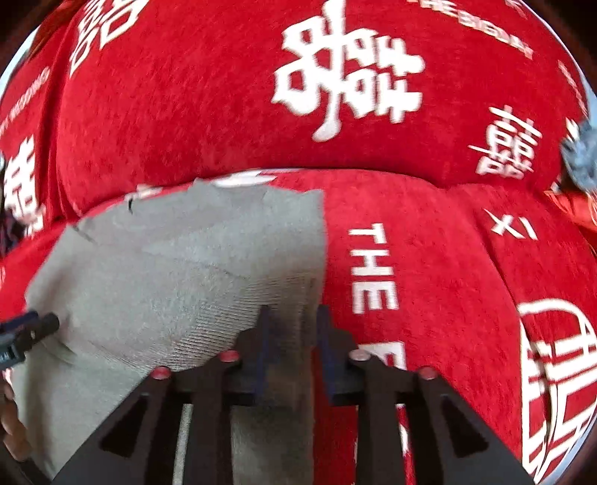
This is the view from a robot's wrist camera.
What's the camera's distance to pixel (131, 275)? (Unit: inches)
~6.8 inches.

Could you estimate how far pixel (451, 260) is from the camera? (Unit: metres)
~0.187 metres.

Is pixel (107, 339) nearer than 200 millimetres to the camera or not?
Yes.

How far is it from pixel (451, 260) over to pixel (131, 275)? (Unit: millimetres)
~304 millimetres.

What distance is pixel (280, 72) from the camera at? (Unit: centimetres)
~20.4 centimetres.

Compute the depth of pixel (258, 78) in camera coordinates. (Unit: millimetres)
~208 millimetres.

